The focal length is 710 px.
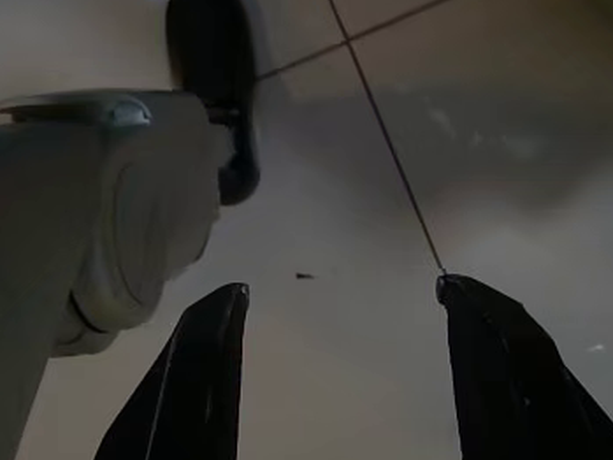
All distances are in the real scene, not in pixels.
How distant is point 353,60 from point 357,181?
10.4cm

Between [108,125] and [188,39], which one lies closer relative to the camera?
[108,125]

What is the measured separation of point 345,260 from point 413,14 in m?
0.220

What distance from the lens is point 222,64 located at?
0.589 metres

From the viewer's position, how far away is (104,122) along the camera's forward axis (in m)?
0.270

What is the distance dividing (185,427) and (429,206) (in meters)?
0.559

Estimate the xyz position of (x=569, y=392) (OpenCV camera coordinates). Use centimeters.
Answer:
(3.0, 1.8, 8.3)

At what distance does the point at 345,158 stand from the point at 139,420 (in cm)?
54.6

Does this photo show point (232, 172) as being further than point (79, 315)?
Yes

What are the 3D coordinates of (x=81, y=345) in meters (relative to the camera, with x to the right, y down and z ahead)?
(-0.078, 0.040, 0.248)

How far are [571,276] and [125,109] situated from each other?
1.534 feet

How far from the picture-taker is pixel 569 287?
0.633 m

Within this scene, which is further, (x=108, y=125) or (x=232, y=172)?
(x=232, y=172)

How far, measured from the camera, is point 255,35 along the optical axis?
0.598m

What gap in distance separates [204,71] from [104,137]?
355mm

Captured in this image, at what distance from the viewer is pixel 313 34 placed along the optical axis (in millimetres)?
599

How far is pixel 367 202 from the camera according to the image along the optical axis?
2.054 feet

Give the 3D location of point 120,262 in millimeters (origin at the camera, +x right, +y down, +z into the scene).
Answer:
(-65, 11, 249)

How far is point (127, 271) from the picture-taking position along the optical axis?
0.253 metres

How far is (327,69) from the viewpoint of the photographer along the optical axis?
1.980ft

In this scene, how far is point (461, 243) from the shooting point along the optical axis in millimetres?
632
